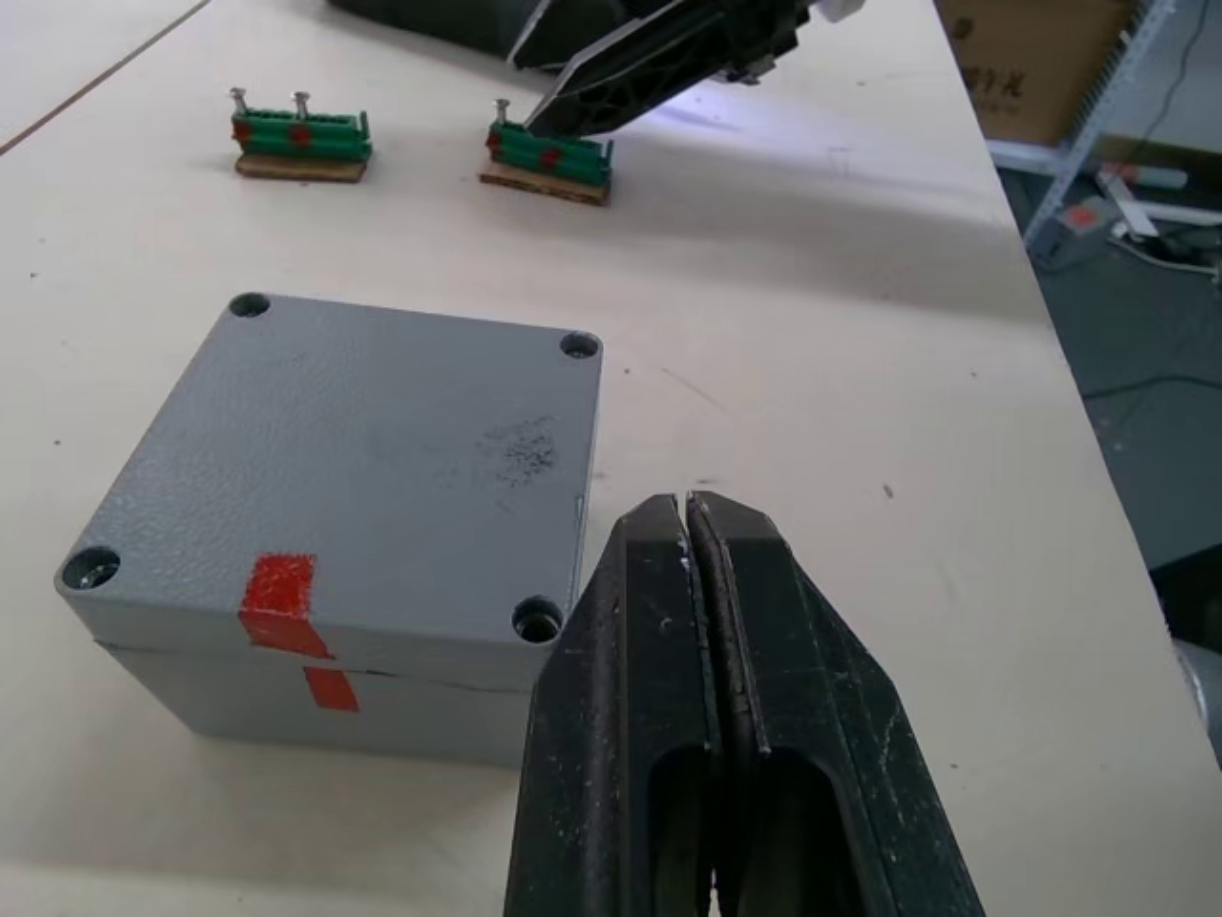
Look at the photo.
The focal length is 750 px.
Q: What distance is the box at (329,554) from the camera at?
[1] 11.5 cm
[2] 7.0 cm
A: [1] 11.5 cm
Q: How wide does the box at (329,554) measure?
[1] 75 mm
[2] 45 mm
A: [1] 75 mm
